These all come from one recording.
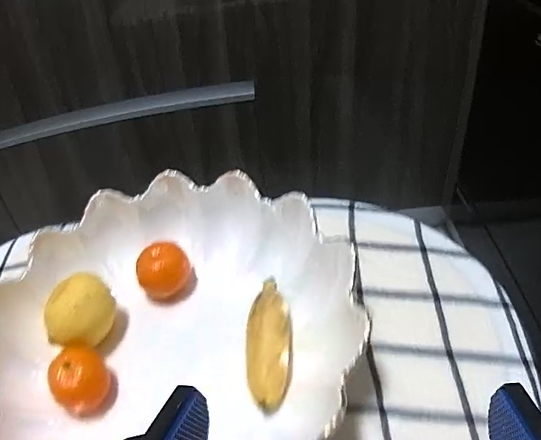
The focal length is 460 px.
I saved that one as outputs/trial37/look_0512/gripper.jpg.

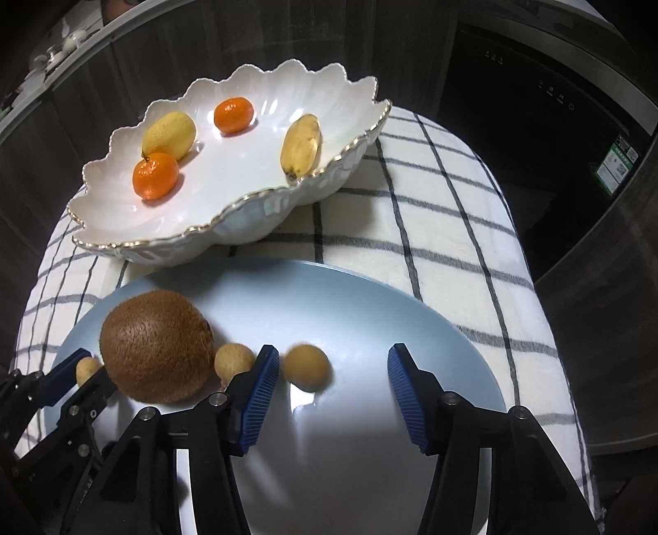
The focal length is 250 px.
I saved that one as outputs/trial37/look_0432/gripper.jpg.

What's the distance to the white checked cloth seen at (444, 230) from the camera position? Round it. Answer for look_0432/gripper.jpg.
18 cm.
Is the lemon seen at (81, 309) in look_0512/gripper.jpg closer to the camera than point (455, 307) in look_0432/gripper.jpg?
Nope.
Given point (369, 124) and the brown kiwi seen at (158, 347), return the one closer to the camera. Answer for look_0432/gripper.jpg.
The brown kiwi seen at (158, 347).
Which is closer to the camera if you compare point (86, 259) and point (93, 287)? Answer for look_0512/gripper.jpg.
Point (93, 287).
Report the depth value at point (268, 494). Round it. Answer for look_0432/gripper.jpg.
9 cm.
